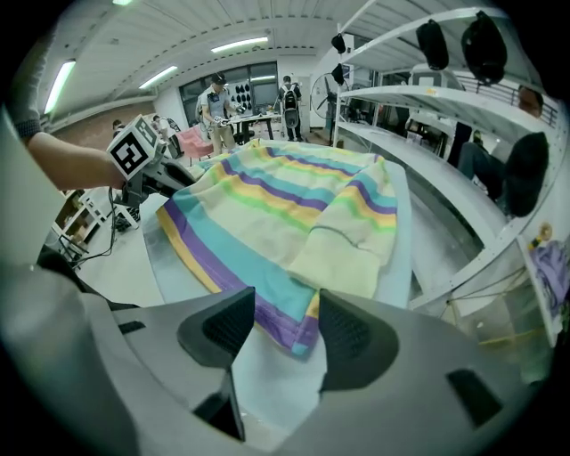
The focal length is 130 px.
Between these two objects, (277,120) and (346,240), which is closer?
(346,240)

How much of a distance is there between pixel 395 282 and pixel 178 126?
20.565ft

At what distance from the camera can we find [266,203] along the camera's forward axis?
231 mm

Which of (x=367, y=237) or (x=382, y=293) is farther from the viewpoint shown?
(x=367, y=237)

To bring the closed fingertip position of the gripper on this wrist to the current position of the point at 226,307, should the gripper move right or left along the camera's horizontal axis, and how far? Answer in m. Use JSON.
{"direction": "left", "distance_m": 0.025}

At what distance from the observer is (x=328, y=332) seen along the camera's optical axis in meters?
0.077

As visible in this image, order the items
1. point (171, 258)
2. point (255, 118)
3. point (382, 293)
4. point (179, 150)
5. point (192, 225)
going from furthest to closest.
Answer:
point (179, 150), point (255, 118), point (192, 225), point (171, 258), point (382, 293)

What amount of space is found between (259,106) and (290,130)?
67.92 inches

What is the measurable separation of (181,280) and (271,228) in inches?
5.34

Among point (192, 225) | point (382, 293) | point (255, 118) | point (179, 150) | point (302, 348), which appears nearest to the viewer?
point (302, 348)

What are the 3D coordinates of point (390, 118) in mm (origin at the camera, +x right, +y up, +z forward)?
(3833, 3937, 3429)

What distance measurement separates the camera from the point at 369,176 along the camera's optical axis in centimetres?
22.2

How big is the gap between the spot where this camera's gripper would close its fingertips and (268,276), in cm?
3.3

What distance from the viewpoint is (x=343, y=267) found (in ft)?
0.427

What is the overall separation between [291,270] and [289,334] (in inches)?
2.30

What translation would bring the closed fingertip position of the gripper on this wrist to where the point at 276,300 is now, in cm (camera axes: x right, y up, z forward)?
(-0.2, -1.8, 1.1)

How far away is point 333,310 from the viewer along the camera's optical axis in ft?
0.237

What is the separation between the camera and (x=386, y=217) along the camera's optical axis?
179 millimetres

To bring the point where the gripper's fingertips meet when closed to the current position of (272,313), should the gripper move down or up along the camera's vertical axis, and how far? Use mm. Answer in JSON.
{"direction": "down", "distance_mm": 26}

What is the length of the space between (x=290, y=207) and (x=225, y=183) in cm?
15.9

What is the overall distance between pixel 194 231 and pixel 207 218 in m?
0.031

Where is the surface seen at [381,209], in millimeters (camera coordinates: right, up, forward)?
(154, 26, 192)

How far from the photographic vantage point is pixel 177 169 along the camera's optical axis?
0.805 feet

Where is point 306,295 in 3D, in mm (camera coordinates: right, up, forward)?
(20, -67, 121)

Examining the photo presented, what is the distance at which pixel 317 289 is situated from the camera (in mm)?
120

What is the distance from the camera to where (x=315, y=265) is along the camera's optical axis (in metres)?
0.130

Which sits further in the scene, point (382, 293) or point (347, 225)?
point (347, 225)
